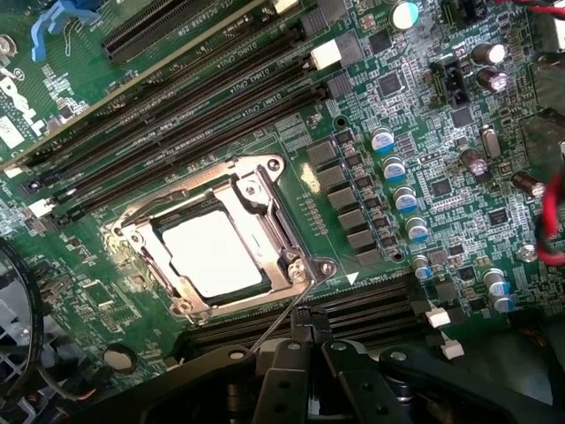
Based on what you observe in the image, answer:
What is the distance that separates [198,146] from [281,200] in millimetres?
43

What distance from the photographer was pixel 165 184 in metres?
0.162

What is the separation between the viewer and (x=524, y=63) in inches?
4.50

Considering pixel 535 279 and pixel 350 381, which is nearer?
pixel 350 381

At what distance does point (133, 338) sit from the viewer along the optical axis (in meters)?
0.223

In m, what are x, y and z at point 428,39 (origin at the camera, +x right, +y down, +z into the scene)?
(0.050, -0.060, 0.116)

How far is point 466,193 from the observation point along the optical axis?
13.8 cm

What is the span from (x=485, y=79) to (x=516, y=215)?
5.9 centimetres

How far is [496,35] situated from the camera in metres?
0.113

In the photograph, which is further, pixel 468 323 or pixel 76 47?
pixel 468 323

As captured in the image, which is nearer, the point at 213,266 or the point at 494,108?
the point at 494,108

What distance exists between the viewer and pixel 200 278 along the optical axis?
0.176 metres

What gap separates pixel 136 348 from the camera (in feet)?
0.745

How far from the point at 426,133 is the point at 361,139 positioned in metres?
0.024

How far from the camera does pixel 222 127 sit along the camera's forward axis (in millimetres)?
144

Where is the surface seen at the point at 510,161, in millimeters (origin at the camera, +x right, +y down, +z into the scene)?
(86, -21, 129)

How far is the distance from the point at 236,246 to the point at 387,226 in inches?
2.69

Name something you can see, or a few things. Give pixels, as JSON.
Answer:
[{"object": "thin lever wire", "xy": [287, 309]}, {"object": "red wire", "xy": [551, 212]}]
